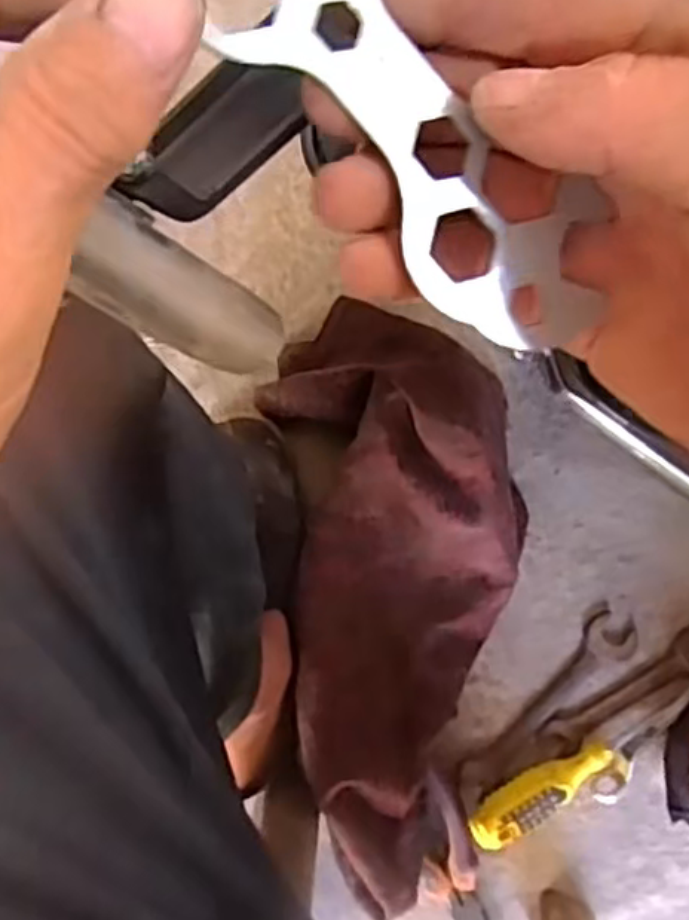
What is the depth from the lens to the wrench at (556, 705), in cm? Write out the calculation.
Edges: (630, 615), (467, 811)
Physical size parallel to the image plane ≈ 18.3 cm
Size in the image = sqrt((630 - 467)^2 + (811 - 615)^2) = 255 px
Focal length ≈ 940 px
Distance from the camera = focal length * physical size / size in the image = 940 * 18.3 / 255 = 67.5 cm
